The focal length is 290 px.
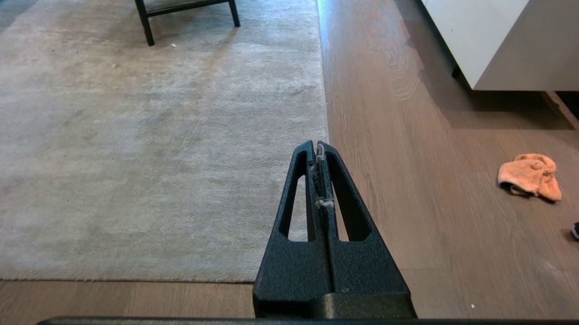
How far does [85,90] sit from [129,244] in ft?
2.302

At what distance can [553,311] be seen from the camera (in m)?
0.662

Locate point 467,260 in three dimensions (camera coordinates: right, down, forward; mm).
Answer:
(452, 230, 732)

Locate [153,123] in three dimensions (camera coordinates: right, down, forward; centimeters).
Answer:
(-46.7, -15.8, 99.7)

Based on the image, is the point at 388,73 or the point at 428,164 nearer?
the point at 428,164

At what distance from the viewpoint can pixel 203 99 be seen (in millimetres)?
1074

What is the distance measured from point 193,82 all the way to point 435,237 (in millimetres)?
987

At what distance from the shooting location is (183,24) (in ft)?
4.563

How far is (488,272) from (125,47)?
154.9 cm

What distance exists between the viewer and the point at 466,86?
1.140 meters

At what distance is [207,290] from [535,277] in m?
0.796

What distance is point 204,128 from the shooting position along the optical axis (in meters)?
0.987

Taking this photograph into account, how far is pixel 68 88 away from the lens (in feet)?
3.612

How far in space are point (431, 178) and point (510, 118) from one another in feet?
1.508

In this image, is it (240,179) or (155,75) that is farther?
(155,75)

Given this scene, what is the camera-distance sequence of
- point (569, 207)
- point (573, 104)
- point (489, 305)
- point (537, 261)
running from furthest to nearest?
point (573, 104)
point (569, 207)
point (537, 261)
point (489, 305)

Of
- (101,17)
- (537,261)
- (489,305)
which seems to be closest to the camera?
(489,305)

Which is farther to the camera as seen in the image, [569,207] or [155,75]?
[155,75]

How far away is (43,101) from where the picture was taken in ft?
3.463

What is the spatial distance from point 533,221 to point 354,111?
61.7 centimetres

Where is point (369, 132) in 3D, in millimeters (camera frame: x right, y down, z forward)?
(273, -125, 987)

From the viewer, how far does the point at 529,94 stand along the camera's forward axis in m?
1.125

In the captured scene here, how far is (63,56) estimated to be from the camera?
1.226 metres
